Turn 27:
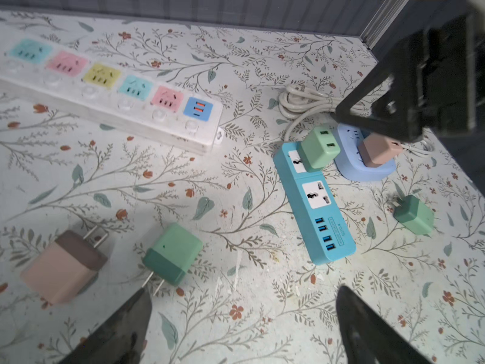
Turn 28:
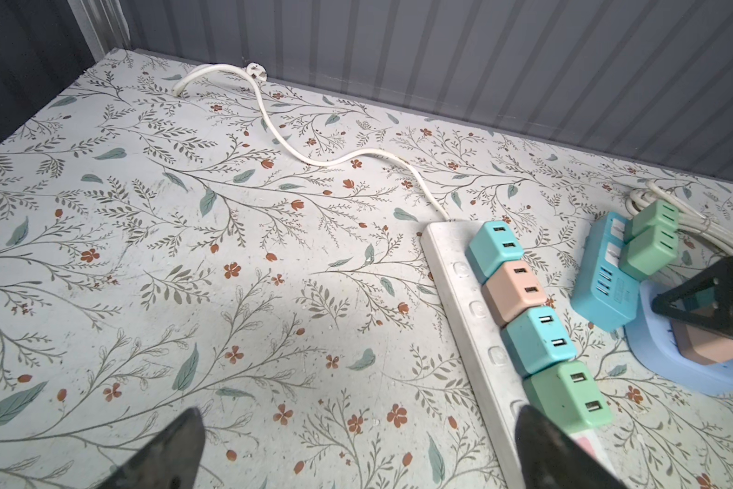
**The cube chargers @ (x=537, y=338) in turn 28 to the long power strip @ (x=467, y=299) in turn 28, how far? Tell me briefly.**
Just about 2.8 inches.

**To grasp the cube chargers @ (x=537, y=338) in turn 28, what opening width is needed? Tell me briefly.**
Somewhere near 1.9 inches.

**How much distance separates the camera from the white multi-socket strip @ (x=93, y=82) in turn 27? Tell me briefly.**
Maybe 10.1 inches.

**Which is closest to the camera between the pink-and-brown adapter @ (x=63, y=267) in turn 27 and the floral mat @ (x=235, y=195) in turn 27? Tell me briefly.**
That would be the pink-and-brown adapter.

